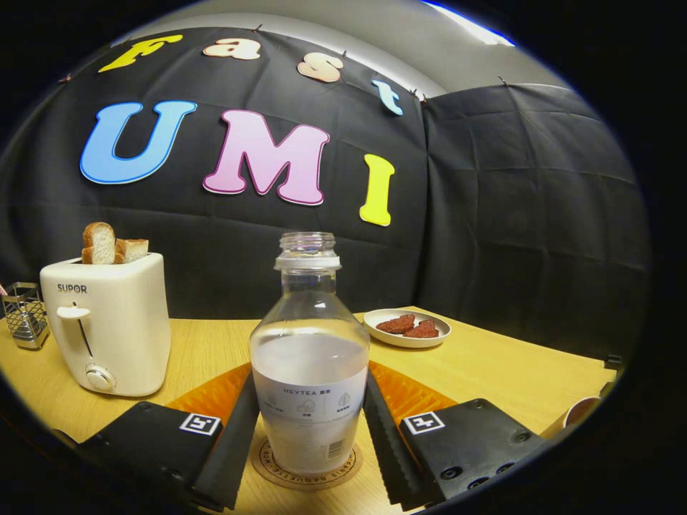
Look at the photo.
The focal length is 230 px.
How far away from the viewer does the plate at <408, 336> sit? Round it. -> Around 42 cm.
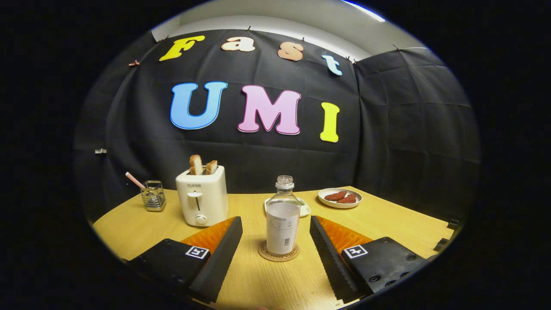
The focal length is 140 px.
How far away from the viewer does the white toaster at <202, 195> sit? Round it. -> Around 27 cm.
